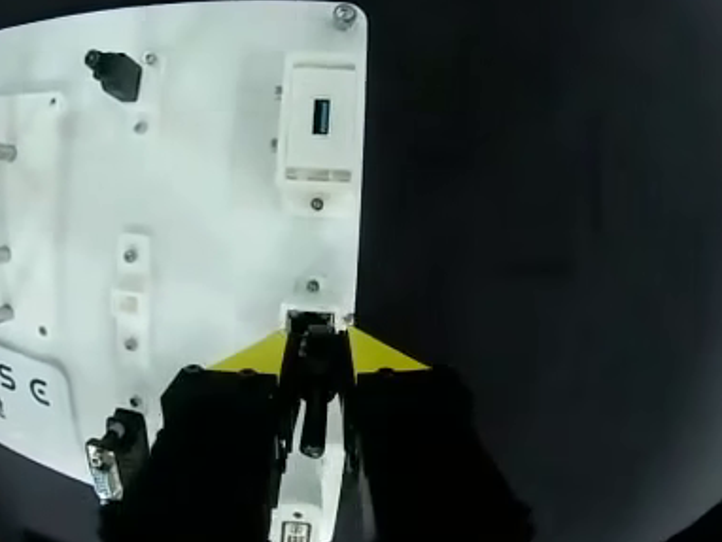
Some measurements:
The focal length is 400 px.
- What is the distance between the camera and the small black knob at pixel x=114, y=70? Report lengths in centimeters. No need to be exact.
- 11 cm
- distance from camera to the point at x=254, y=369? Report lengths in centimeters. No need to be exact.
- 8 cm
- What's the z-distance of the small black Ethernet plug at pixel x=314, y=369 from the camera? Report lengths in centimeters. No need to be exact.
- 10 cm
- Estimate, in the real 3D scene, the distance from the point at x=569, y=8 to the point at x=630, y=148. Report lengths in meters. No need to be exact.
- 0.08 m
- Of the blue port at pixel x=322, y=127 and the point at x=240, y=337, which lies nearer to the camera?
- The blue port at pixel x=322, y=127
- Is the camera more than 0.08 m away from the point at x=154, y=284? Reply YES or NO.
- YES
